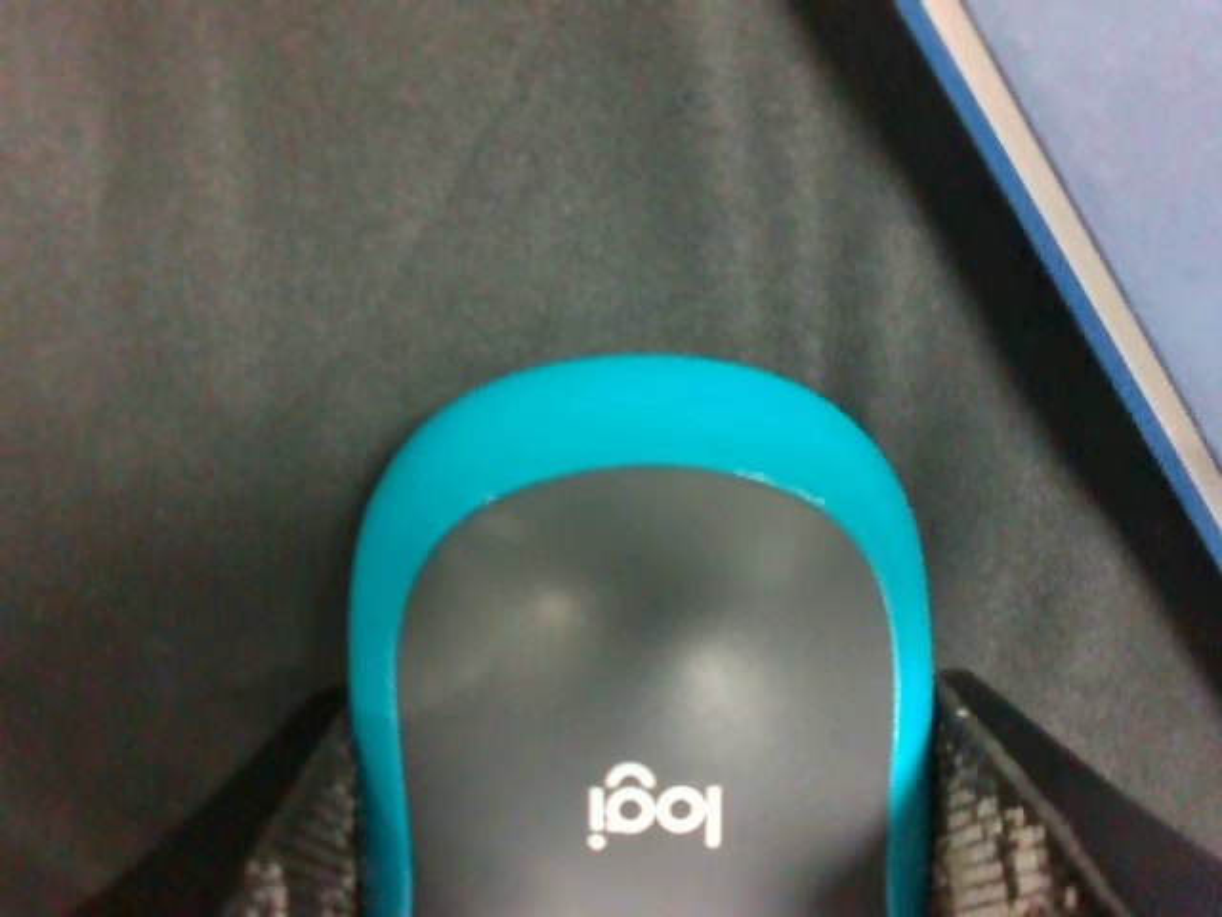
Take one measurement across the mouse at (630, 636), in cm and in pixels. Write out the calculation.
Real size ≈ 5.2 cm
Edge pixels: (350, 636), (930, 636)
Size in pixels = 930 − 350 = 580 px
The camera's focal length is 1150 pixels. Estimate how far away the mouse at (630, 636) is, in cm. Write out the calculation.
Distance = focal length × real size / size in pixels = 1150 × 5.2 / 580 = 10.3 cm
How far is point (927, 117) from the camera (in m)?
0.115
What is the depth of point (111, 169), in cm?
11.2
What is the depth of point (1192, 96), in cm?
10.2
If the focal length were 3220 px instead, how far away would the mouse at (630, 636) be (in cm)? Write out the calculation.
Distance = focal length × real size / size in pixels = 3220 × 5.2 / 580 = 28.9 cm
